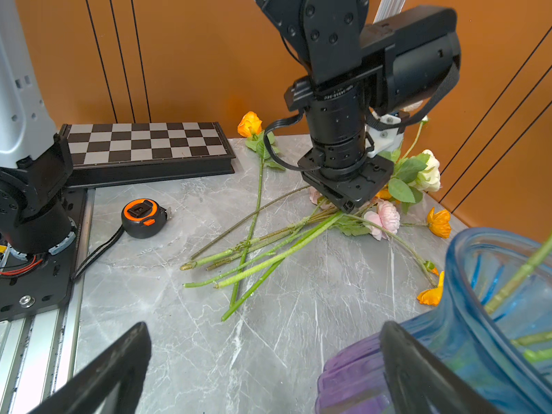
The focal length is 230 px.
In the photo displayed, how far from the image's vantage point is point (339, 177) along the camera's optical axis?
0.272 metres

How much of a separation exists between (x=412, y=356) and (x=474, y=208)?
632mm

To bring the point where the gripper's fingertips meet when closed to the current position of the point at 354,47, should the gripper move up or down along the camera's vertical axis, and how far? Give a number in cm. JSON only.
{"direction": "up", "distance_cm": 15.4}

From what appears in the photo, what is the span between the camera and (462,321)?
0.111 metres

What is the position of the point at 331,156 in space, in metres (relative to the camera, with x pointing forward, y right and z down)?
(0.248, 0.058, -0.050)

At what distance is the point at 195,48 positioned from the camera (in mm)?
506

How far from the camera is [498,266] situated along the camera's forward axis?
144mm

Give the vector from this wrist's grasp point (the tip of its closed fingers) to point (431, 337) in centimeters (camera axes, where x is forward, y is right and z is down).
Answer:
(4.8, 9.7, 2.4)

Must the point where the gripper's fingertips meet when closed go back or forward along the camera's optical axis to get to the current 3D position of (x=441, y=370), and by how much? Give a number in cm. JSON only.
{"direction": "back", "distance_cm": 2.6}

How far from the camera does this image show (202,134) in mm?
522

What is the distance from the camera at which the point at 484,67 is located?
0.498m

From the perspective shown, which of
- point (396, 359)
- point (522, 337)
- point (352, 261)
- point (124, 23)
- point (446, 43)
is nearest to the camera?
point (396, 359)

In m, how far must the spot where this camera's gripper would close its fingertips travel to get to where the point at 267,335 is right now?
0.218

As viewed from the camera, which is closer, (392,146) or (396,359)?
(396,359)

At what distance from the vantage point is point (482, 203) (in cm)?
54.3

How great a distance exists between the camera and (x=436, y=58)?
0.187 m

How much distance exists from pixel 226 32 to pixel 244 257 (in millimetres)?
474

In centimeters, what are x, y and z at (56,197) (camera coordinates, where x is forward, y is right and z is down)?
(27.9, -27.8, -1.1)

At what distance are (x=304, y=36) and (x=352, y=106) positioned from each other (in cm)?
7.3

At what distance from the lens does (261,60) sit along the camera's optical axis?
58.2cm

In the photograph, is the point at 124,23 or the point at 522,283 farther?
the point at 124,23

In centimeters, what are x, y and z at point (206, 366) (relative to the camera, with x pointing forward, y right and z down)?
(25.3, -7.6, 16.2)

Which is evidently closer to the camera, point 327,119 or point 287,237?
point 327,119

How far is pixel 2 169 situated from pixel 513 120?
2.570 feet

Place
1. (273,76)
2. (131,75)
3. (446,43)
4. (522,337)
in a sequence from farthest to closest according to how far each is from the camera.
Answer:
(273,76) → (131,75) → (446,43) → (522,337)

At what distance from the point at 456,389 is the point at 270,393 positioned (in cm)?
23.8

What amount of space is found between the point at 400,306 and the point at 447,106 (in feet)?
1.558
